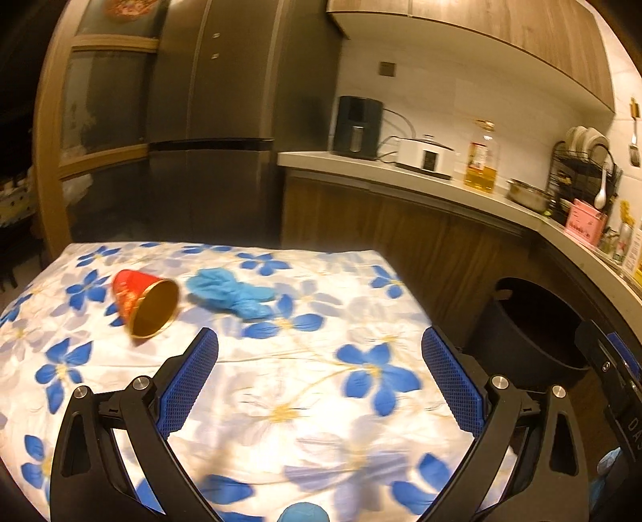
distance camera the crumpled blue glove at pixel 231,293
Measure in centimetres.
The camera is 28.2 cm from the crumpled blue glove at pixel 231,293.
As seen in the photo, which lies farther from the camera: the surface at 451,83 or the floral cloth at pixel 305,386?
The surface at 451,83, I'd say.
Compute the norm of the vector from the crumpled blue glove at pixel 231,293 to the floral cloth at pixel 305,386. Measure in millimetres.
Looks like 139 mm.
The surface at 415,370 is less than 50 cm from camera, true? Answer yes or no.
Yes.
